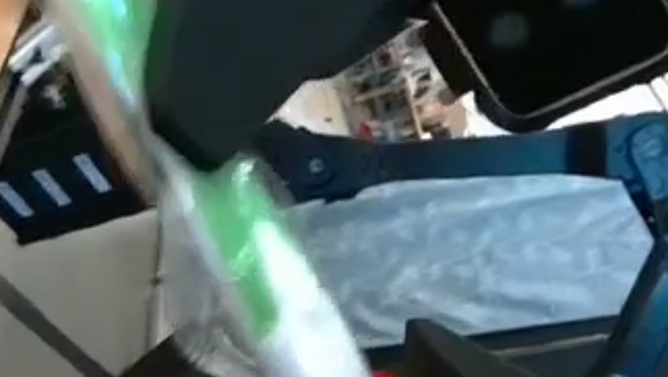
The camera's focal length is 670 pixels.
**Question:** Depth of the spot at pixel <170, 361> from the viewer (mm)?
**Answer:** 86mm.

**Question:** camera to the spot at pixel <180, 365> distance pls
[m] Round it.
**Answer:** 0.08m.

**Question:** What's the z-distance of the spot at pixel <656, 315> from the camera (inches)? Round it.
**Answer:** 20in.

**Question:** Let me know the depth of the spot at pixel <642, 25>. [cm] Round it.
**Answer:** 15cm.

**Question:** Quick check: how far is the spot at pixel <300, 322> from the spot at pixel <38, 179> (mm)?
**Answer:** 556mm.

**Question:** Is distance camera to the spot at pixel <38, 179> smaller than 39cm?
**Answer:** No.

